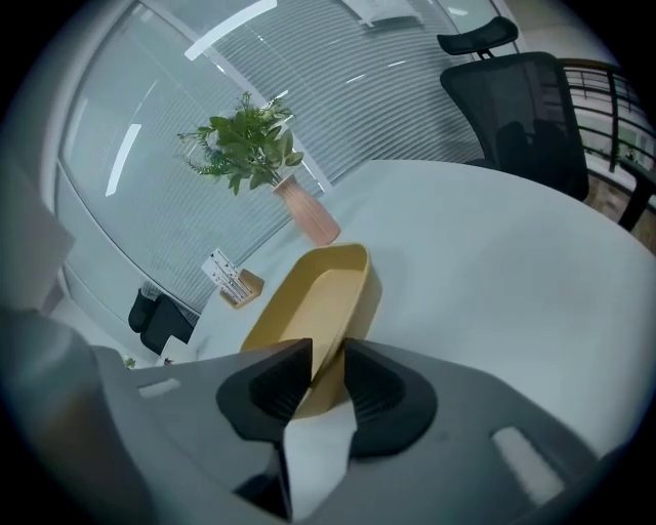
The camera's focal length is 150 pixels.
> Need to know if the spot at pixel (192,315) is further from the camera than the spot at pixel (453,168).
yes
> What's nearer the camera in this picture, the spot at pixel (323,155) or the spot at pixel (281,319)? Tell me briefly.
The spot at pixel (281,319) is closer to the camera.
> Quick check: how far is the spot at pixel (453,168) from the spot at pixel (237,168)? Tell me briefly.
About 36.9 centimeters.
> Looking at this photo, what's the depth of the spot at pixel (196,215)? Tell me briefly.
Close to 53.1 centimeters.
